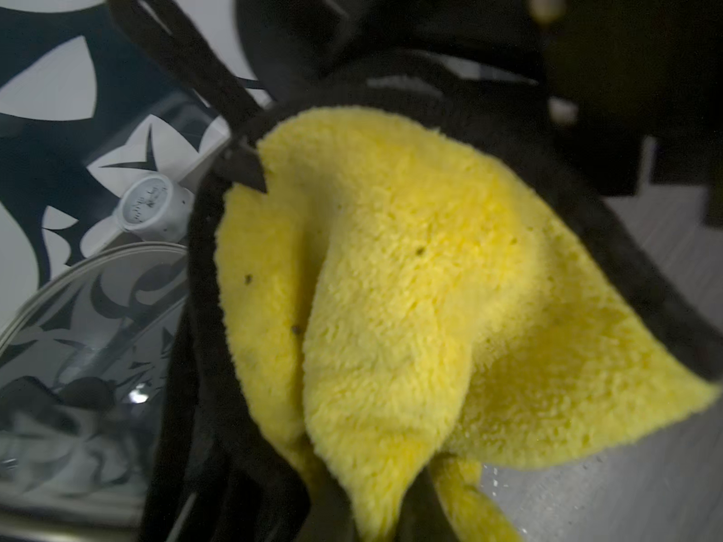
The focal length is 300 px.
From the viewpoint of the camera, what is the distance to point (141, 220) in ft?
1.29

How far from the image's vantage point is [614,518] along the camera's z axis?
0.26m

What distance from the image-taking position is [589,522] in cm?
26.5

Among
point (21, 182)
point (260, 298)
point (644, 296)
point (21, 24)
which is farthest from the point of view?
point (21, 182)

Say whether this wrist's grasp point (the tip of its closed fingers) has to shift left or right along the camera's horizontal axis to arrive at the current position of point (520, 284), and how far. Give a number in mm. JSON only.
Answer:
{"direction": "right", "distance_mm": 28}

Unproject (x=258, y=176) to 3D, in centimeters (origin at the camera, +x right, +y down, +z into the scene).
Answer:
(-2.3, -2.0, 6.8)

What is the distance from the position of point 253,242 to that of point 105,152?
1.550ft

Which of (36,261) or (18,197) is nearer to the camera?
(18,197)

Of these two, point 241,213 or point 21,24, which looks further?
point 21,24

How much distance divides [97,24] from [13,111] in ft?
0.41

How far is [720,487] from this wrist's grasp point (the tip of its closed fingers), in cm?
36.7

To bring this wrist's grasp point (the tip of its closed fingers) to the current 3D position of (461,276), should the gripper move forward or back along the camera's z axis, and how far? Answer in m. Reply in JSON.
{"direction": "back", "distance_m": 0.039}

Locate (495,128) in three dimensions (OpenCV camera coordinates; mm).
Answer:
(25, -25, 55)

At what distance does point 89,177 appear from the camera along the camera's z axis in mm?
406

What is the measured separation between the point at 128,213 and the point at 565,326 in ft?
1.60

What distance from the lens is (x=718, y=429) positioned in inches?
10.53

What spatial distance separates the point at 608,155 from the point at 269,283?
0.07 m

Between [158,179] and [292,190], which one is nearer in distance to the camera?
[292,190]

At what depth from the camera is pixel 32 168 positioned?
0.36 m

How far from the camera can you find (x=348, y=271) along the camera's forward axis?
0.200ft

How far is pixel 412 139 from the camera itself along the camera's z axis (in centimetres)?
5.7

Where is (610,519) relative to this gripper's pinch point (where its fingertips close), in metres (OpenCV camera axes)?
(0.213, 0.155, 0.166)

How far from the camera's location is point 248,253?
0.07m

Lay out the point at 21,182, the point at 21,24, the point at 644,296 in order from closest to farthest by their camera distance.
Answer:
the point at 644,296, the point at 21,24, the point at 21,182

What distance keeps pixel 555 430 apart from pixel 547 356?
0.046 feet

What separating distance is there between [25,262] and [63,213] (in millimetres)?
78

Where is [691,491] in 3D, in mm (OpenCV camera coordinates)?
(285, 179, 259)
